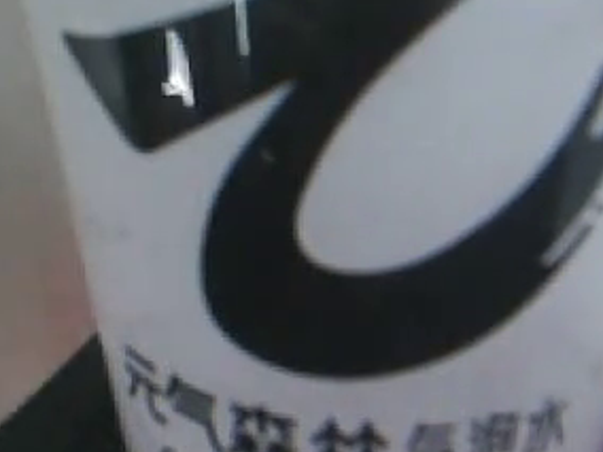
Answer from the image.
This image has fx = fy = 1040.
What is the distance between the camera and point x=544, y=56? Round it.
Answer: ~7cm
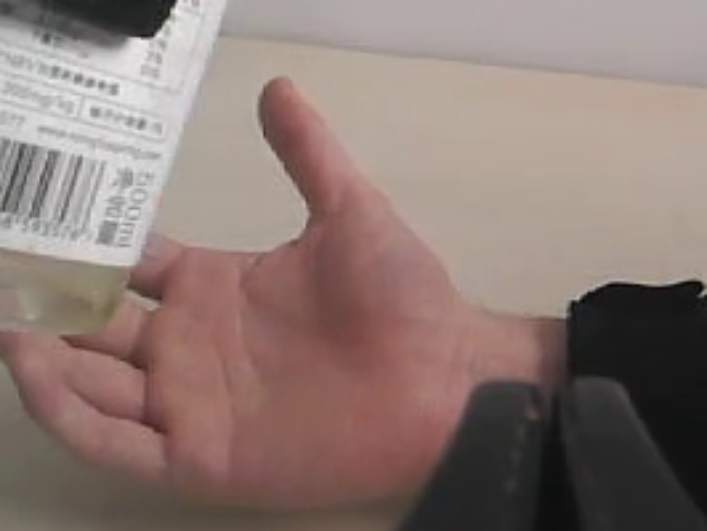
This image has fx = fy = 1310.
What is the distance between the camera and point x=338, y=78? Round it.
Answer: ~70cm
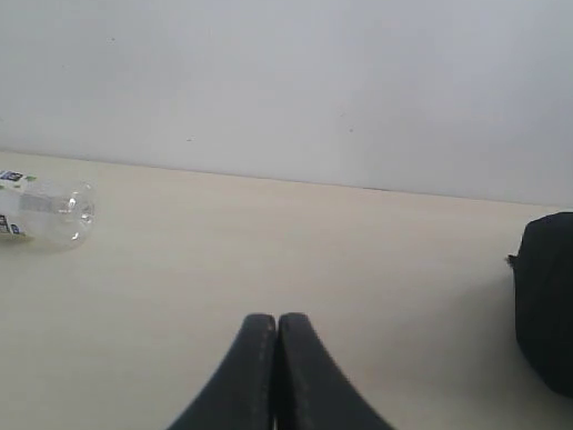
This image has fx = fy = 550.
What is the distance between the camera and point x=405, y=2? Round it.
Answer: ~60cm
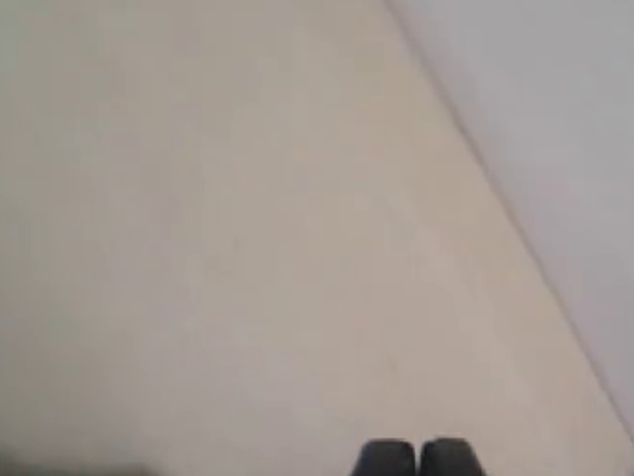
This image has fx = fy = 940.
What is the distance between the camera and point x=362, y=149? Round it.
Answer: ~46cm
